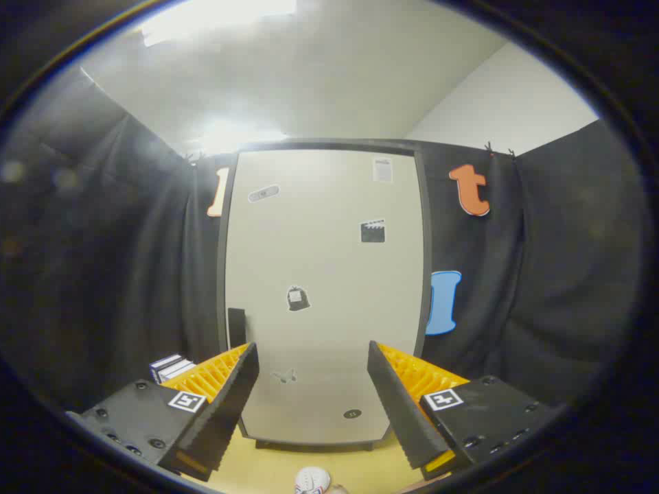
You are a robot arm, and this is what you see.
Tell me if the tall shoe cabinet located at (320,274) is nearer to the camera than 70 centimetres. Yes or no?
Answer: yes
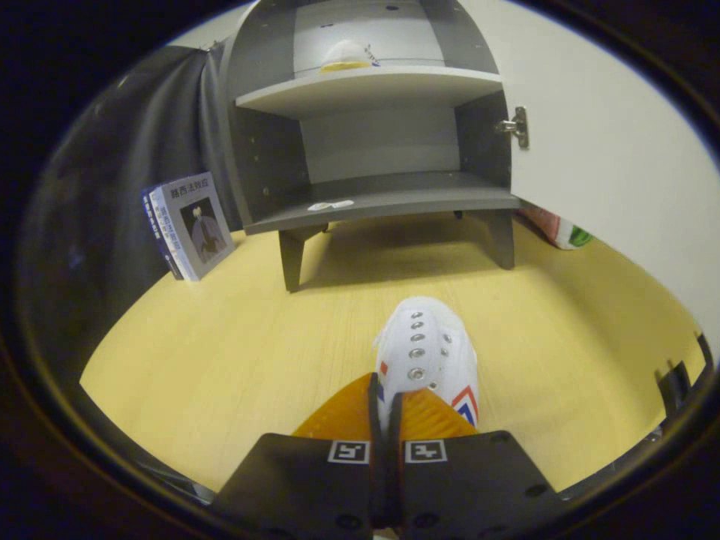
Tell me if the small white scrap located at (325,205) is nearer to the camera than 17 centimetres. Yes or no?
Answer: no
